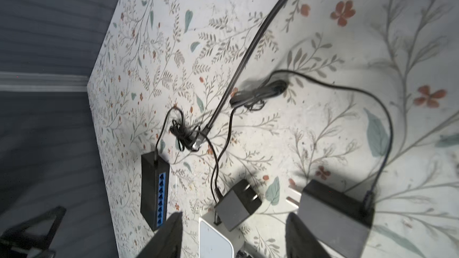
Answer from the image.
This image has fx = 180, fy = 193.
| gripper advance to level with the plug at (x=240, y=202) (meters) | 0.077 |
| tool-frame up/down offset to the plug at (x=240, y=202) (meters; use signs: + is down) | 0.079 |
